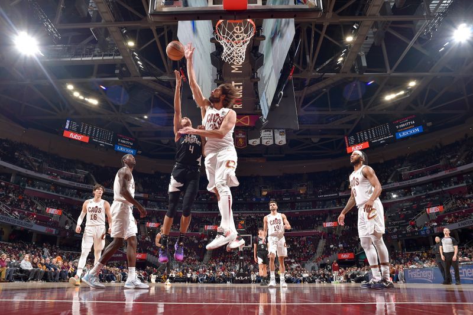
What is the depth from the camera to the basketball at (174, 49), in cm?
486.1
